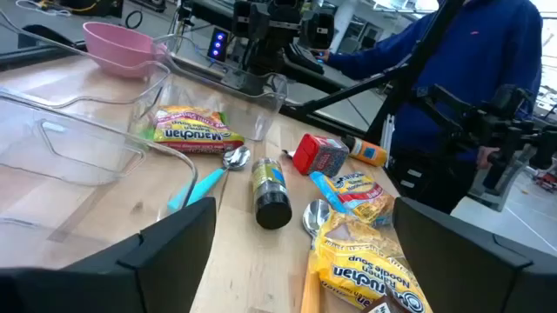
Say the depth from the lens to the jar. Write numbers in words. Fourteen inches.
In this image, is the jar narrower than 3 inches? Yes.
